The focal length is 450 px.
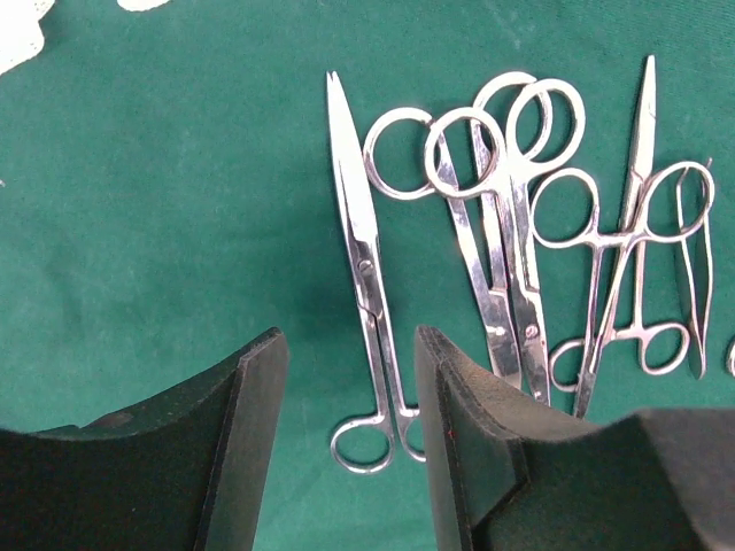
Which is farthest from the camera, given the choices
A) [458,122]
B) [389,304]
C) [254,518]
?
[389,304]

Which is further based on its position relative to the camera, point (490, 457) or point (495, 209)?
point (495, 209)

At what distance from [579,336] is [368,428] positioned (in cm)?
9.5

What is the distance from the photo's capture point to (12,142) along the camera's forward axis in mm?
129

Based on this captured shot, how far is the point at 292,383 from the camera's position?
0.580 ft

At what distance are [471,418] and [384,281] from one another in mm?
91

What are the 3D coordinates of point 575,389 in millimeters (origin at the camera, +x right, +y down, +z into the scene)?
(87, 46, 190)

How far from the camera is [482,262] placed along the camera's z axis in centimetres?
16.1

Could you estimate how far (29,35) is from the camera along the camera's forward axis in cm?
11.7

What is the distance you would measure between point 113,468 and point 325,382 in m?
0.13

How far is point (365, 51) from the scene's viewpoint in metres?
0.13

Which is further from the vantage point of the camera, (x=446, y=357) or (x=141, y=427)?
(x=446, y=357)

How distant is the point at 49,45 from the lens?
0.391 feet

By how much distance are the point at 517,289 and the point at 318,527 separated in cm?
14.9

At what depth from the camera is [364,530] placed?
22.0cm

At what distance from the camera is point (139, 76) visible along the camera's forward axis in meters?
0.12

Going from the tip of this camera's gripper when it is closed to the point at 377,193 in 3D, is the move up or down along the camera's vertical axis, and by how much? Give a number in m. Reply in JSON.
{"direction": "up", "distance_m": 0.047}

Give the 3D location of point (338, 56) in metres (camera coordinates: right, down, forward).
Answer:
(-0.010, -0.064, 0.128)

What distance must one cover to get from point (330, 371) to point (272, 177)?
78 mm

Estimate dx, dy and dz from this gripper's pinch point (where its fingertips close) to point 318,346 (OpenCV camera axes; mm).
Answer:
(-13, 6, 21)

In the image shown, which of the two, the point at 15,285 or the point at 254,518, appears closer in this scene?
the point at 254,518

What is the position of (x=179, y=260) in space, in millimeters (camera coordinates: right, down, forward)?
(-64, -7, 150)

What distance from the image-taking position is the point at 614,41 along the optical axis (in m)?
0.13

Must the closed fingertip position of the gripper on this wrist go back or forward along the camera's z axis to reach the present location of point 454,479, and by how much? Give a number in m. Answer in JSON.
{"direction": "back", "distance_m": 0.063}

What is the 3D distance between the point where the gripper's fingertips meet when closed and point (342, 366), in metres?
0.03

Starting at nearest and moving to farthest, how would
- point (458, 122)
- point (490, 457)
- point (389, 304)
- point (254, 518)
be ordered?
point (490, 457) → point (254, 518) → point (458, 122) → point (389, 304)
